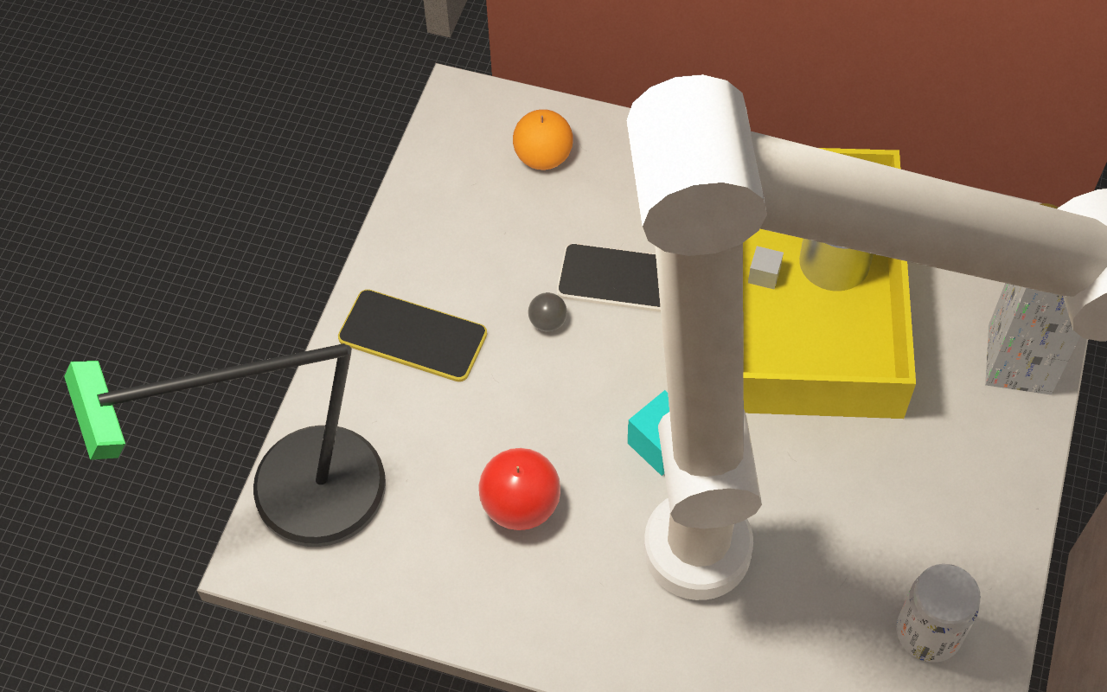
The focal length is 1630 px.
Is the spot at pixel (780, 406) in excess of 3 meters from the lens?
no
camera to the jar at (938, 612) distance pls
1.51 meters
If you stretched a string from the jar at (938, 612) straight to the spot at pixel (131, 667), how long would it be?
1.43 meters
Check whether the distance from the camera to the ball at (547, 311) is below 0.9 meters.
no
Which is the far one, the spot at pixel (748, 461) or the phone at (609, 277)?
the phone at (609, 277)
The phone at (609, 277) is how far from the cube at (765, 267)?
0.17 meters
